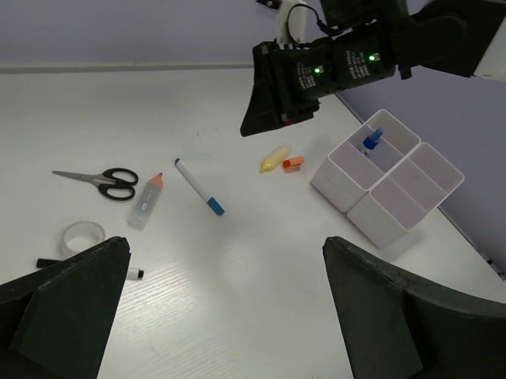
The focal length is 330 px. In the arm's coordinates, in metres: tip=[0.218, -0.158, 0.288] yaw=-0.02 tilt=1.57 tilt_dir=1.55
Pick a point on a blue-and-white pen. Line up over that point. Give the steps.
Blue-and-white pen: pixel (208, 198)
Spot straight below the gripper: (151, 375)
Error right in the image ≈ 0.049 m
Error up in the image ≈ 0.256 m
Image right, in the arm's axes = (cos(yaw), sin(yaw)) = (cos(-0.02), sin(-0.02)) = (1.000, -0.020)
Image up, in the arm's axes = (-sin(yaw), cos(yaw)) = (0.020, 1.000)
Move = error right × image right + error up × image up = 0.049 × (1.000, -0.020) + 0.256 × (0.020, 1.000) = (0.054, 0.255) m
Goal = tip + move = (0.218, -0.158) + (0.054, 0.255) = (0.272, 0.097) m
Distance to move = √(0.054² + 0.255²) = 0.261 m
Already lined up (within 0.02 m)? 0.261 ≥ 0.02, so no
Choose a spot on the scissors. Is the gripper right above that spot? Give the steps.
Scissors: pixel (105, 181)
Spot straight below the gripper: (151, 375)
Error right in the image ≈ -0.105 m
Error up in the image ≈ 0.248 m
Image right, in the arm's axes = (cos(yaw), sin(yaw)) = (cos(-0.02), sin(-0.02)) = (1.000, -0.020)
Image up, in the arm's axes = (-sin(yaw), cos(yaw)) = (0.020, 1.000)
Move = error right × image right + error up × image up = -0.105 × (1.000, -0.020) + 0.248 × (0.020, 1.000) = (-0.100, 0.250) m
Goal = tip + move = (0.218, -0.158) + (-0.100, 0.250) = (0.118, 0.092) m
Distance to move = √((-0.100)² + 0.250²) = 0.269 m
Lined up (within 0.02 m)? 0.269 ≥ 0.02, so no
